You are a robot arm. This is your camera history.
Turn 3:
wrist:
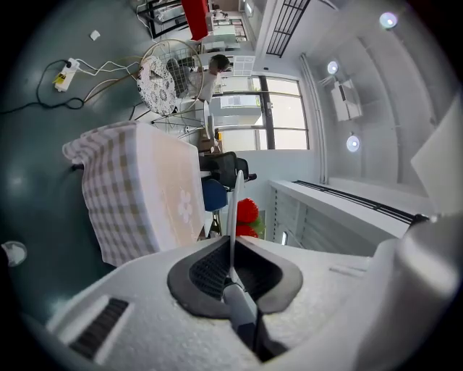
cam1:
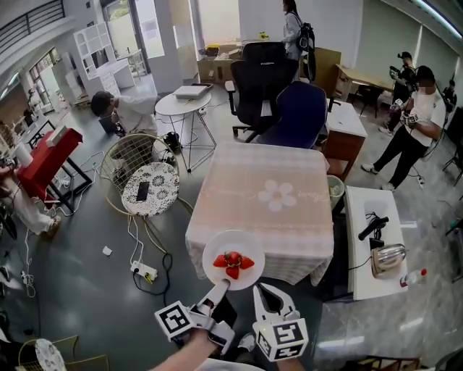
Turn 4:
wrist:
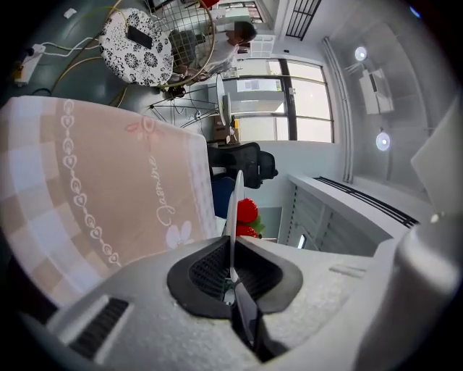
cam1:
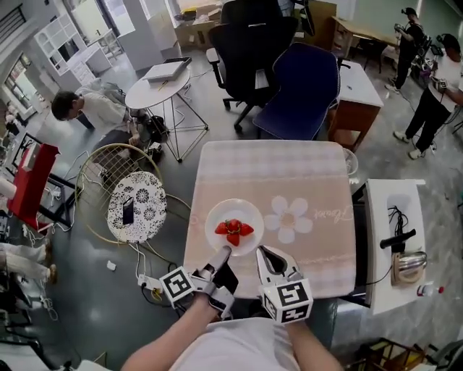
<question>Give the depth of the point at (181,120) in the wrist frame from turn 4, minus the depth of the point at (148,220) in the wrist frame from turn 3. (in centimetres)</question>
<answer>103.8 centimetres</answer>
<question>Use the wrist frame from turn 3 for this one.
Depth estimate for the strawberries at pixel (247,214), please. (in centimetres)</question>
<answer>12.7 centimetres</answer>
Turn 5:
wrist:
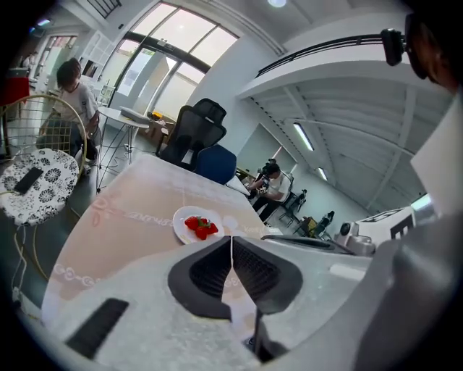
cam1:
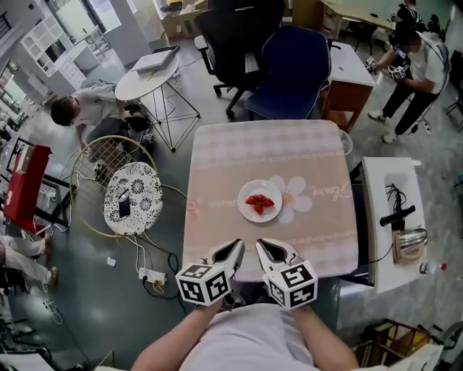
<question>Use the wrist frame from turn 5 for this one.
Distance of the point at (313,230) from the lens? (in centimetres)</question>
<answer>289.8 centimetres</answer>
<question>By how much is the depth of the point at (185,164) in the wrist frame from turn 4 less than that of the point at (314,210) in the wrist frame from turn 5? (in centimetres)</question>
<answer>385.2 centimetres</answer>
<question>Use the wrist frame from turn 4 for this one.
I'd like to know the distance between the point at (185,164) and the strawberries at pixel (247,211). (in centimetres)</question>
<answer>29.4 centimetres</answer>
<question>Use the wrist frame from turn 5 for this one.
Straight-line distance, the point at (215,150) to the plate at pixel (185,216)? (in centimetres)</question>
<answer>99.2 centimetres</answer>
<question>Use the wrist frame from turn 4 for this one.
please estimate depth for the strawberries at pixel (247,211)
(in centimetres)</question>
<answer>12.9 centimetres</answer>
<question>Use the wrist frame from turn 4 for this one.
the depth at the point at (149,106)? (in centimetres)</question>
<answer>75.8 centimetres</answer>
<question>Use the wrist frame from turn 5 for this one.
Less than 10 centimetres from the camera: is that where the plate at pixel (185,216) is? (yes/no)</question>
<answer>No</answer>
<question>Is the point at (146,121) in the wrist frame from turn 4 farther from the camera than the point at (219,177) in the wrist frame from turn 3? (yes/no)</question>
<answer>No</answer>
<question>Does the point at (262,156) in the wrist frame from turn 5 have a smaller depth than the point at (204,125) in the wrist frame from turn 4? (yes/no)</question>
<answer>No</answer>
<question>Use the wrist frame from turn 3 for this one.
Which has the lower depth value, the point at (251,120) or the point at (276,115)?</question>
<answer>The point at (251,120)</answer>
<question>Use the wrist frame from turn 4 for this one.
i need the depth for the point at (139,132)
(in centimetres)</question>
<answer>16.3 centimetres</answer>
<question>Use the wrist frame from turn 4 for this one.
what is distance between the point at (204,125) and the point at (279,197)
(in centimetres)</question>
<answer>340.1 centimetres</answer>
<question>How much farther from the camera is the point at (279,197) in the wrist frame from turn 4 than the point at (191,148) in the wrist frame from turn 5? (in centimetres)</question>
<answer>275.8 centimetres</answer>
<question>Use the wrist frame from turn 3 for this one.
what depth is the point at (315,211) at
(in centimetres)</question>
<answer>199.3 centimetres</answer>
